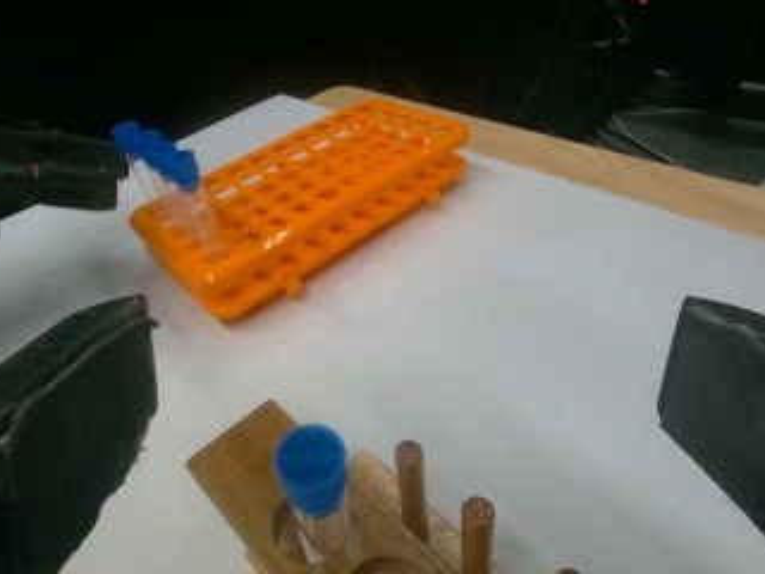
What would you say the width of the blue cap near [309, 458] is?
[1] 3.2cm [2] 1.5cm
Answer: 2
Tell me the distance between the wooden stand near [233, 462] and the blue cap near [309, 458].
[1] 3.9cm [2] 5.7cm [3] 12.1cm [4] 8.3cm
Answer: 2
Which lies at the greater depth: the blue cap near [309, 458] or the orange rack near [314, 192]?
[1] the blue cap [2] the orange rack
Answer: 2
